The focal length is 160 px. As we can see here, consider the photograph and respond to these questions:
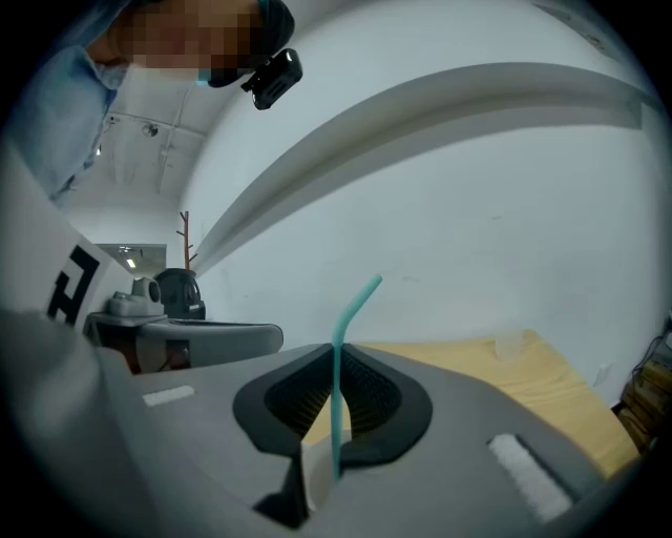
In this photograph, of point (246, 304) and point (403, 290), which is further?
point (246, 304)

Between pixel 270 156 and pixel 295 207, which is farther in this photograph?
pixel 295 207

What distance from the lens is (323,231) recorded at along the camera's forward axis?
23.86 inches

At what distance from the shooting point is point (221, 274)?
1200 mm

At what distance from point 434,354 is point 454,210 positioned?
402 millimetres

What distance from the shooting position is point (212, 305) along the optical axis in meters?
1.409

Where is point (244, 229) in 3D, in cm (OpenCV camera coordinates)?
(-61.0, -24.5, 94.2)

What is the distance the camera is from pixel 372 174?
494 millimetres

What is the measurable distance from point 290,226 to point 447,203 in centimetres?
62.2

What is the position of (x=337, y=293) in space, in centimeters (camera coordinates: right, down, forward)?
(0.2, 10.1, 58.5)

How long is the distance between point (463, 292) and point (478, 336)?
141mm

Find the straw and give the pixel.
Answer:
(336, 405)

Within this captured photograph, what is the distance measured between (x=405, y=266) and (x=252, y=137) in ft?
3.161

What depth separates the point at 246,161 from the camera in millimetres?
651

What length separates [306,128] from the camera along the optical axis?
0.436 metres

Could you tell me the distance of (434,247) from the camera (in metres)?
0.409

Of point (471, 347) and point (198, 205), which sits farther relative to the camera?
point (198, 205)

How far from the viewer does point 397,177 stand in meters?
0.450
